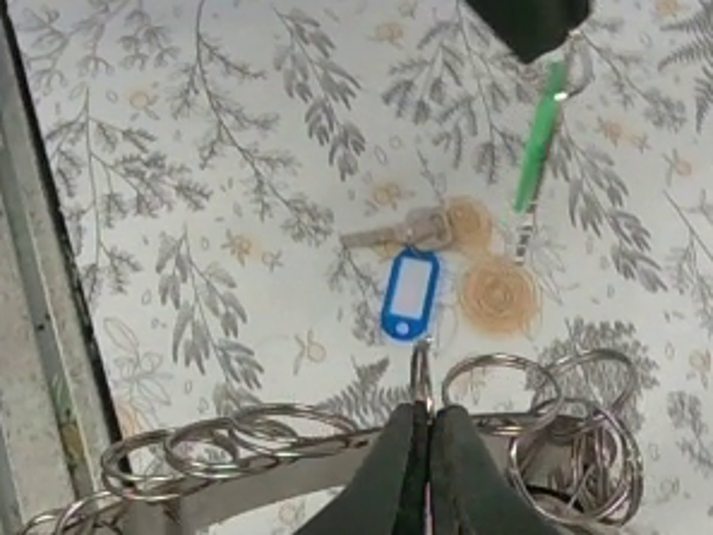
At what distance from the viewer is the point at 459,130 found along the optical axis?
1.586ft

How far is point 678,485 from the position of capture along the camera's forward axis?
40.8cm

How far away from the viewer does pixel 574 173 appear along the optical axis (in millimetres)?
475

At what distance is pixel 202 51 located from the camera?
0.495 metres

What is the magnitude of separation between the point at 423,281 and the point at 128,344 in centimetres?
13.7

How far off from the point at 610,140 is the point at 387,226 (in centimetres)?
13.0

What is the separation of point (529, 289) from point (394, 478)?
348 mm

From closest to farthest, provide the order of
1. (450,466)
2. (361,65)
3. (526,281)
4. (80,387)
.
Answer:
(450,466) < (80,387) < (526,281) < (361,65)

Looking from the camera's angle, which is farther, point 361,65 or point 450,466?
point 361,65

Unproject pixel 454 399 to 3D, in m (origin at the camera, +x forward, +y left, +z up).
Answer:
(0.421, -0.045, -0.060)

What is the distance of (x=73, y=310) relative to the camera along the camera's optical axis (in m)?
0.432

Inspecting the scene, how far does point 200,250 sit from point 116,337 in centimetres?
5.5

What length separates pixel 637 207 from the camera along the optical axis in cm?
46.9

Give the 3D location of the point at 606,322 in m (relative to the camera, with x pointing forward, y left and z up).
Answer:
(0.440, -0.119, -0.026)

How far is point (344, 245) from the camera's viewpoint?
452 millimetres

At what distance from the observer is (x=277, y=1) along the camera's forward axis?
512 mm

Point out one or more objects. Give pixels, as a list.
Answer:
- green key (543, 140)
- keyring (502, 373)

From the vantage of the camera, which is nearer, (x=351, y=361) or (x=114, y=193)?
(x=351, y=361)
